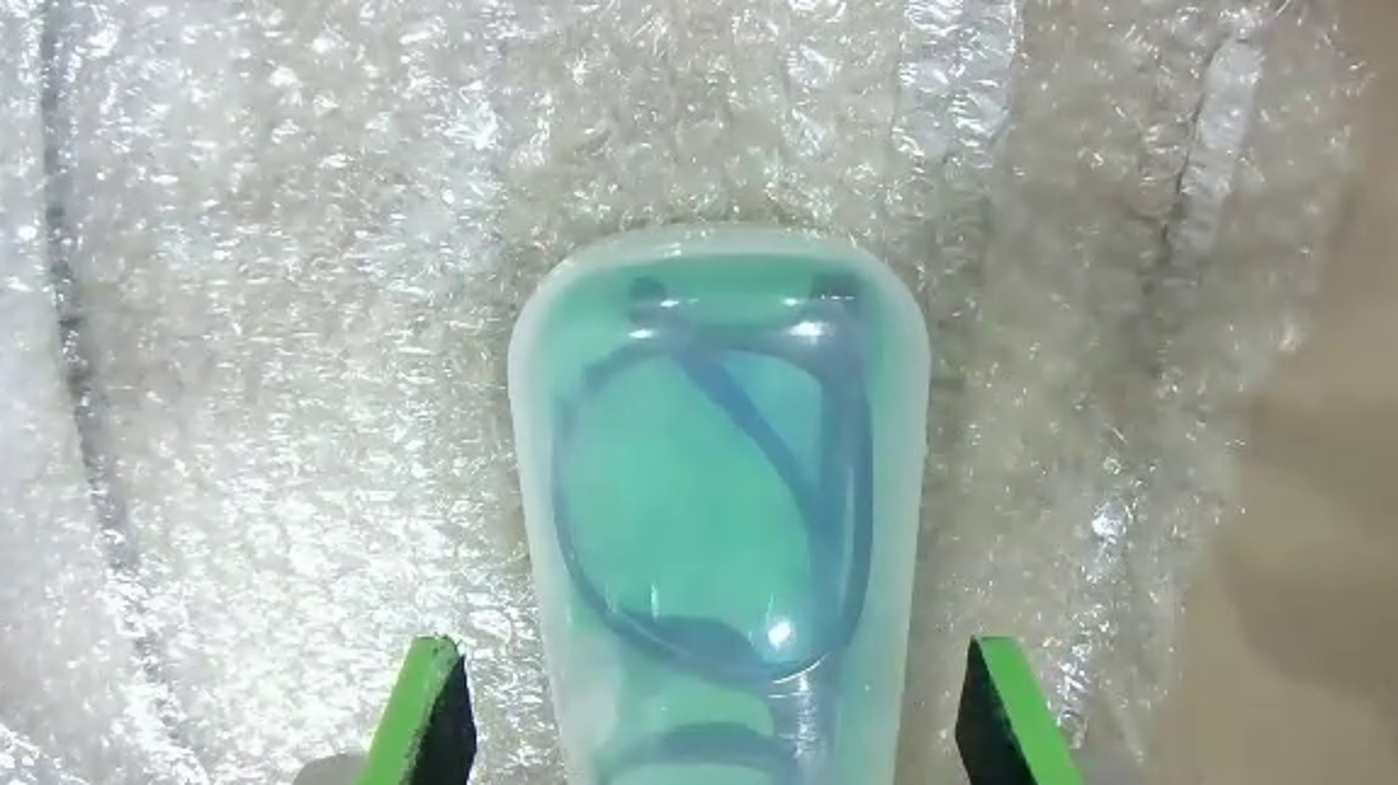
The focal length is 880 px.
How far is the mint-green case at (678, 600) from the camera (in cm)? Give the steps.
Physical span ≈ 6.4 cm
Endpoints: (536, 600), (910, 600)
Apparent span = 910 − 536 = 374 px
Depth = focal length × physical span / apparent span = 880 × 6.4 / 374 = 15.1 cm
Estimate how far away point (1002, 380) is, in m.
0.154
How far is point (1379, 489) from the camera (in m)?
0.113
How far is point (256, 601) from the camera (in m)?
0.154
